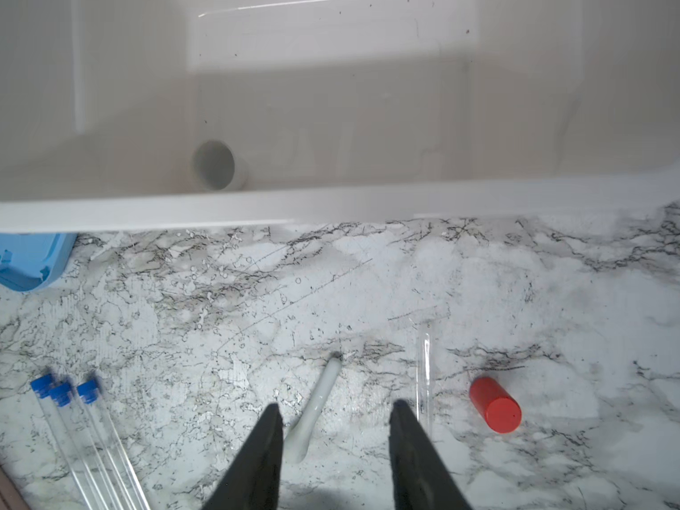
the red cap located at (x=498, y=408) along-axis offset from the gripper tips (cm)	10
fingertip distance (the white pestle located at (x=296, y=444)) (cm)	24
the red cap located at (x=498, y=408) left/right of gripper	right
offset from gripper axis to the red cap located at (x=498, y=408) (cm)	right: 14, down: 13
